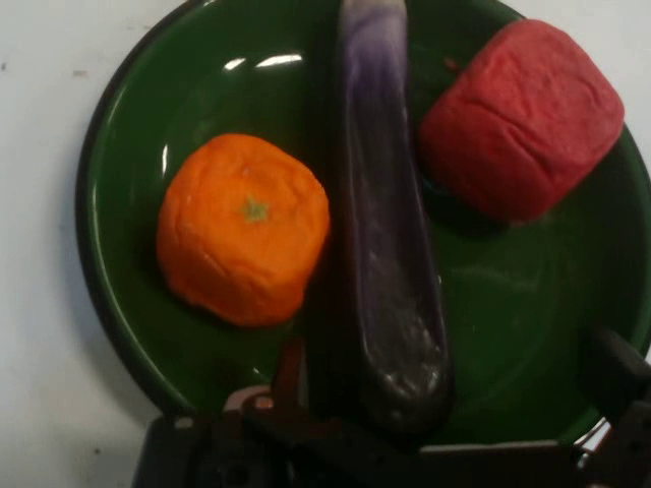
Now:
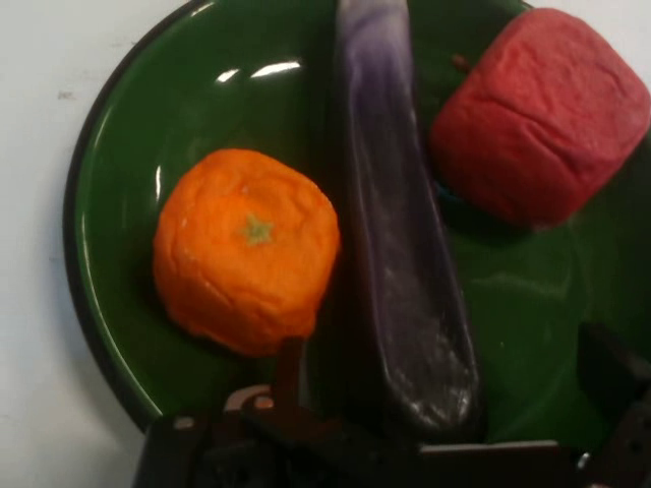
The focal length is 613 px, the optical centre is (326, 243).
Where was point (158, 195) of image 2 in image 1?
[164, 172]
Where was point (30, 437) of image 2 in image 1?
[35, 388]
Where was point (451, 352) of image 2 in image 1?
[425, 331]
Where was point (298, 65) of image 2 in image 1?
[300, 58]
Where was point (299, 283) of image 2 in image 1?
[290, 260]
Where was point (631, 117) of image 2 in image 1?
[603, 125]
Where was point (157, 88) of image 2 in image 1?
[167, 73]
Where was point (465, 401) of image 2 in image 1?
[434, 375]
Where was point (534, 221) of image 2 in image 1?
[510, 216]
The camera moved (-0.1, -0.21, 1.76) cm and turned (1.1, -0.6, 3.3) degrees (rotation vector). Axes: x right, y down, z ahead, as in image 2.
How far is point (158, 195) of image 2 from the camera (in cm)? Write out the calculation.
Same point in image 1: (164, 172)
Lens distortion: small
Corrected for the turn = (164, 172) rotated by (-1.1, 0.6, -3.3) degrees = (168, 193)
Parallax in x = 168 - 158 = 10 px
Pixels from centre = 168 - 326 = -158 px
Depth = (focal length × move right - pixels from centre × move ahead) / parallax = (613 × (-0.1) - (-158) × 1.76) / 10 = (-61.3 - (-278.08)) / 10 = 216.78 / 10 = 21.7 cm
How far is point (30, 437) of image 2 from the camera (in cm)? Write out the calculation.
Same point in image 1: (35, 388)
Lens distortion: small
Corrected for the turn = (35, 388) rotated by (-1.1, 0.6, -3.3) degrees = (51, 416)
Parallax in x = 51 - 30 = 21 px
Pixels from centre = 51 - 326 = -275 px
Depth = (focal length × move right - pixels from centre × move ahead) / parallax = (613 × (-0.1) - (-275) × 1.76) / 21 = (-61.3 - (-484)) / 21 = 422.7 / 21 = 20.1 cm
